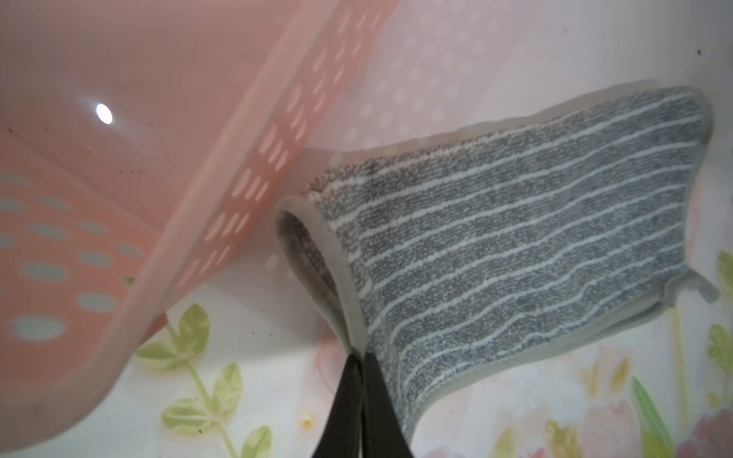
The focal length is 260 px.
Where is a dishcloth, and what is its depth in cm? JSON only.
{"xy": [474, 255], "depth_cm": 13.7}
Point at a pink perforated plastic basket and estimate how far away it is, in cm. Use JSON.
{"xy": [136, 197], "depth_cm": 11.8}
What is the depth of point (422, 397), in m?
0.135
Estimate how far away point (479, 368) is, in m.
0.144
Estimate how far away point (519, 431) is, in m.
0.155
